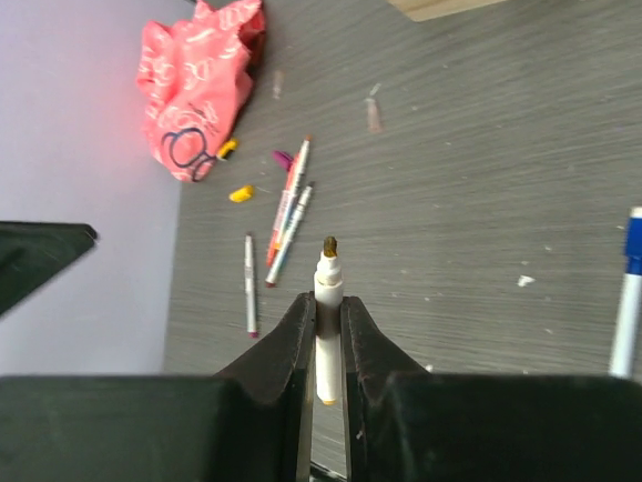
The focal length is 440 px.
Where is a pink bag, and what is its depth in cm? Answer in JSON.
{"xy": [194, 80], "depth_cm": 60.5}
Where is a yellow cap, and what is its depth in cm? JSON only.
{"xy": [242, 194], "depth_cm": 57.2}
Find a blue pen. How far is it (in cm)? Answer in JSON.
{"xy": [641, 237], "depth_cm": 24.8}
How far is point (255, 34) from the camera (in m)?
0.581
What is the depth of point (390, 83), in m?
0.418
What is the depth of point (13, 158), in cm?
62.5
